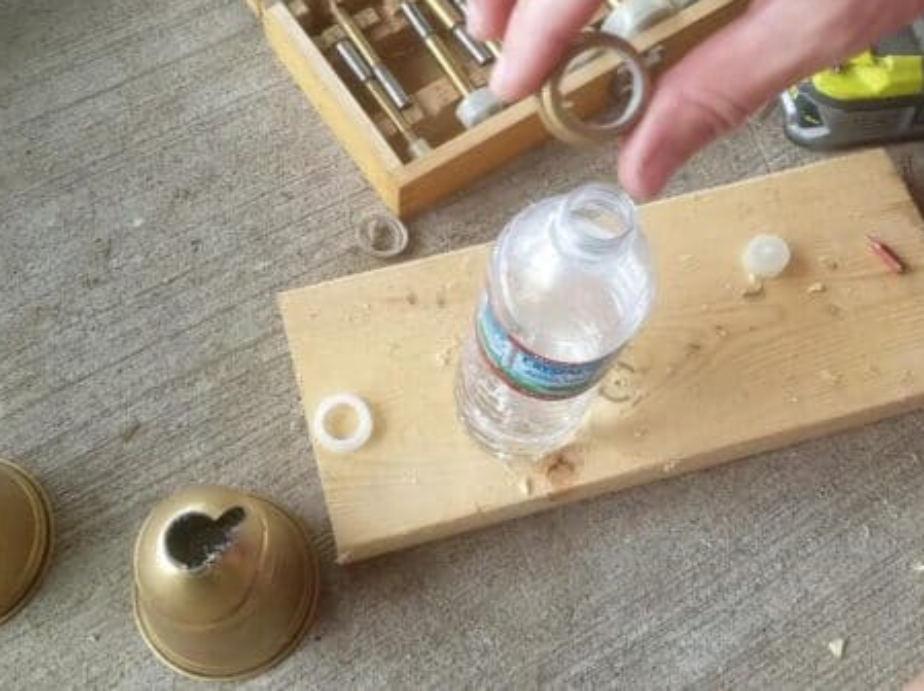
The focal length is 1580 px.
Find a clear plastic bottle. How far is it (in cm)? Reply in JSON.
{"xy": [552, 319], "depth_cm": 86.2}
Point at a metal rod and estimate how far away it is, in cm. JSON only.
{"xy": [367, 52], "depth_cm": 105.4}
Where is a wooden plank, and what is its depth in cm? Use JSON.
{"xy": [669, 367], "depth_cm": 96.5}
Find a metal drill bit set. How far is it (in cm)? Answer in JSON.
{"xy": [455, 64], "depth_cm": 105.6}
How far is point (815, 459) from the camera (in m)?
0.993
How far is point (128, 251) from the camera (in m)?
1.062
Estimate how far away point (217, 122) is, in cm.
110.2
